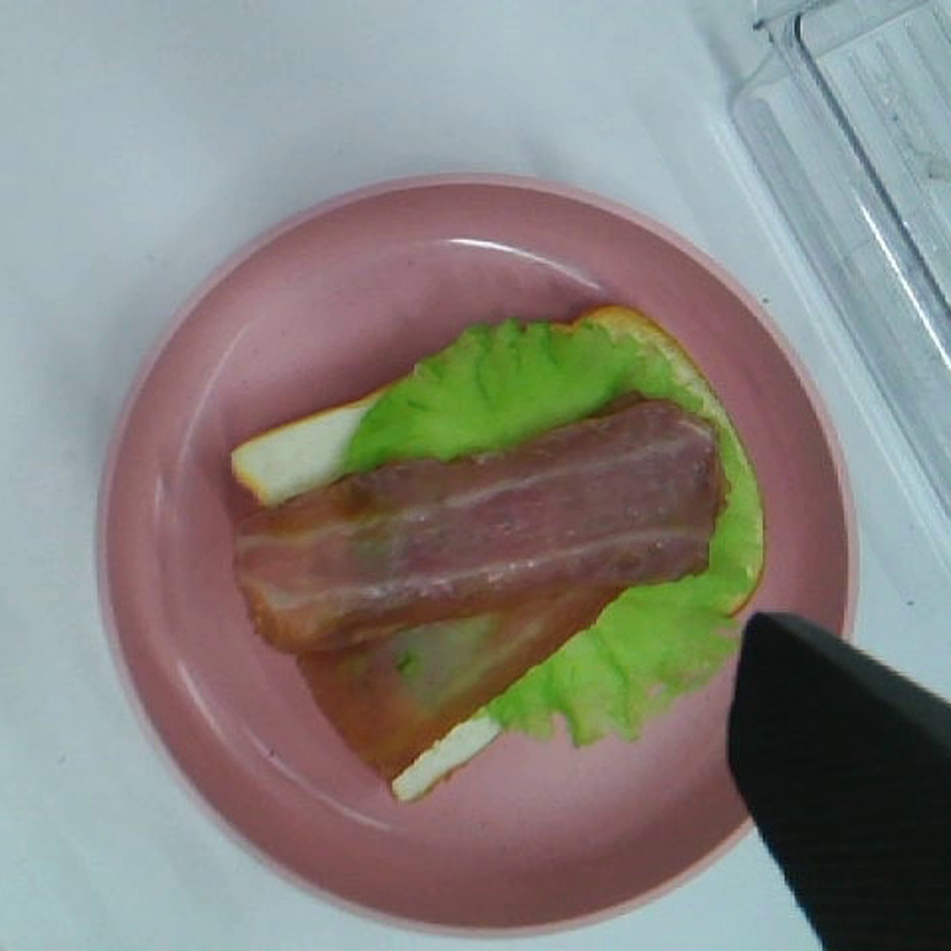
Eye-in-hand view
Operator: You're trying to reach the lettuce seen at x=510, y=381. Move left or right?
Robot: right
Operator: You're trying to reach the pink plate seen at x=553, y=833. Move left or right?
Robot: right
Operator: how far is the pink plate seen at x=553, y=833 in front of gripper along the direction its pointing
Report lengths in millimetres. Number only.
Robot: 121
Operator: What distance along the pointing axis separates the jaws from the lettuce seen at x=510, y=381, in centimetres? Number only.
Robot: 15.6
